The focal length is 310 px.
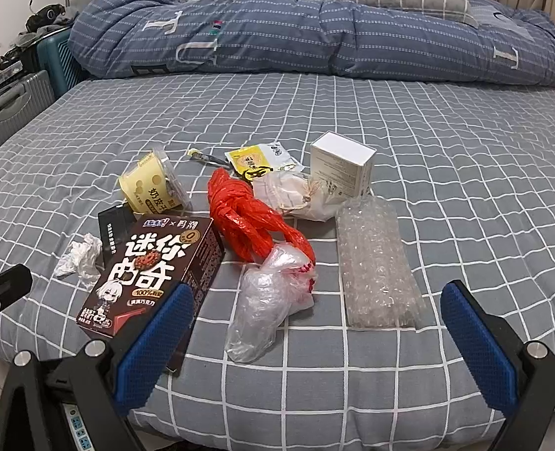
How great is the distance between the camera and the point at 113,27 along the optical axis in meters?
0.817

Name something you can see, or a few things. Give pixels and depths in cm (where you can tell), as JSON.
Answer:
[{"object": "white box", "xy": [345, 165], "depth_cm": 33.4}, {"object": "clear plastic bag", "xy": [273, 299]}]

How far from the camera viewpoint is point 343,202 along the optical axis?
0.342 meters

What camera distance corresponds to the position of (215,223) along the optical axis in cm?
30.0

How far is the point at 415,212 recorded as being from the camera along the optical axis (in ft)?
1.176

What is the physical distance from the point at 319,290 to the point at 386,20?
2.554 ft

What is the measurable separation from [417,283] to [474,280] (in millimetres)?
68

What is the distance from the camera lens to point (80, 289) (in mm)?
289

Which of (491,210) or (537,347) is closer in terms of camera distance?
(537,347)

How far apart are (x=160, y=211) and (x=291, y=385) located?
254 millimetres

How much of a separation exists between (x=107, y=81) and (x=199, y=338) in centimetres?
107.0

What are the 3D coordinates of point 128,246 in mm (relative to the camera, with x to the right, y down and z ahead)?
(-148, 23, 276)

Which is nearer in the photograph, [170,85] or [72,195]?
[72,195]

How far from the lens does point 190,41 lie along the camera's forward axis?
780mm

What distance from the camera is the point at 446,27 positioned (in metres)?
0.647

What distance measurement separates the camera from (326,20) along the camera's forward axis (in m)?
0.685

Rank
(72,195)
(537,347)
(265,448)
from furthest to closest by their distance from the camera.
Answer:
(72,195)
(265,448)
(537,347)

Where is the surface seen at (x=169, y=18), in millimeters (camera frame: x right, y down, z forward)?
(-376, -646, 773)
